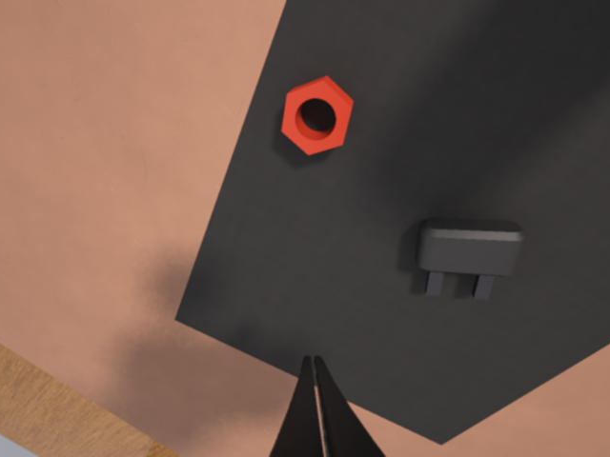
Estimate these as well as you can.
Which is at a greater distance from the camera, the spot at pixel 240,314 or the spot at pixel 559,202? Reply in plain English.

The spot at pixel 240,314, by depth.

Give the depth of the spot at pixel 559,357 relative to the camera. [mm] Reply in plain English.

Its depth is about 194 mm.

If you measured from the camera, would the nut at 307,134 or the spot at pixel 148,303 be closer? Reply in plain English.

The nut at 307,134 sits closer.

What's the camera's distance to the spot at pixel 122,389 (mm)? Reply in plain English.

Maybe 299 mm.

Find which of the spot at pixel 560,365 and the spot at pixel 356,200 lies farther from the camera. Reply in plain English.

The spot at pixel 560,365 is the farther one.

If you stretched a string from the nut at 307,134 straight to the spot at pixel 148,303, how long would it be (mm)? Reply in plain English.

~169 mm

